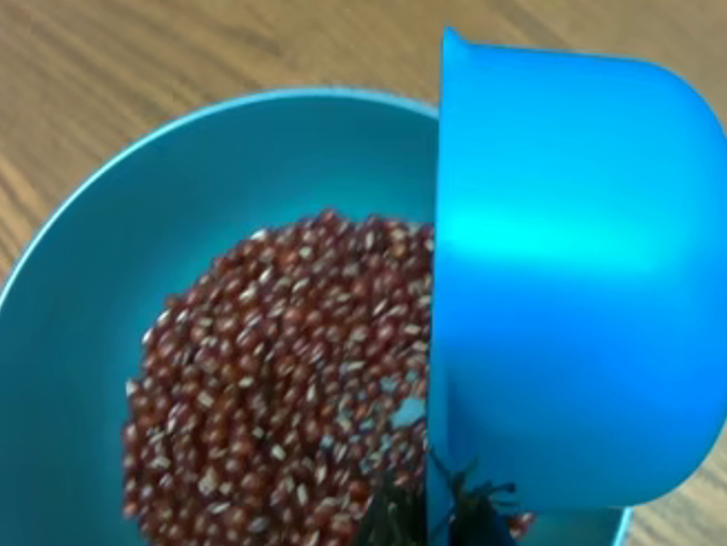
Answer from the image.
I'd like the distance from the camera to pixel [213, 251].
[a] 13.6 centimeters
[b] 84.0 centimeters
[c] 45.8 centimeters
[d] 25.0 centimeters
d
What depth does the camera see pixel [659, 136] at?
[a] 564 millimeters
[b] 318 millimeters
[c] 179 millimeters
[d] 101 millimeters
d
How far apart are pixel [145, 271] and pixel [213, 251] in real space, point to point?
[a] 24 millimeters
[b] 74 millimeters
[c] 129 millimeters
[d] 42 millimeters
a
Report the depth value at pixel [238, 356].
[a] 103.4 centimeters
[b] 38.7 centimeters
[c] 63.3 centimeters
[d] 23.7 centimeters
d
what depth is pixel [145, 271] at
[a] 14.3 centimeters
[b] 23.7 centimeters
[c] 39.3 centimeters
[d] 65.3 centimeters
b
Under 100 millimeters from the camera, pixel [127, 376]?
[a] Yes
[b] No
b
